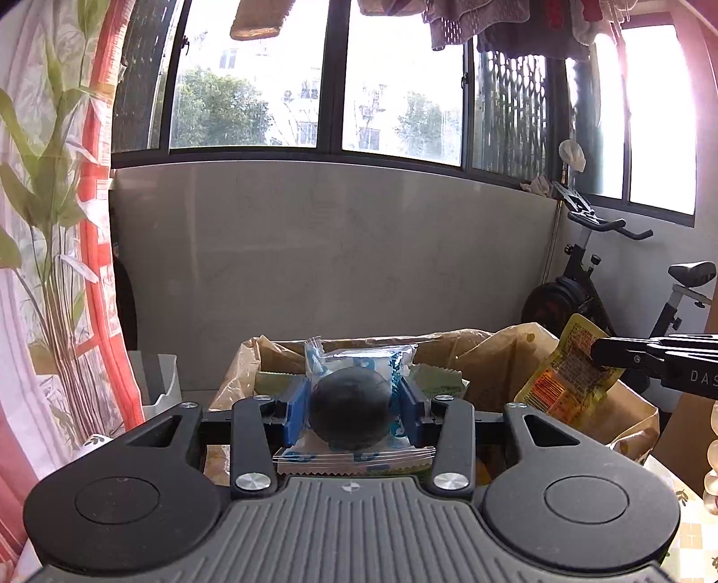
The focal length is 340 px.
Where along the depth axis is the white bin at pixel column 157, row 381, counting from the camera? A rough figure will do.
=> Approximately 92 cm.
Does the open cardboard box at pixel column 493, row 355 appear deeper in the image than the dark round snack at pixel column 350, row 414? Write 1 for yes and 0 for no.
=> 1
Roughly how far is the white bin at pixel column 157, row 381 from the open cardboard box at pixel column 493, row 355 in the actual scene? A rough figure will do.
=> Approximately 99 cm.
how much further back is the surface at column 418, row 151 compared to the surface at column 248, row 159
A rough figure will do.
=> Approximately 28 cm.
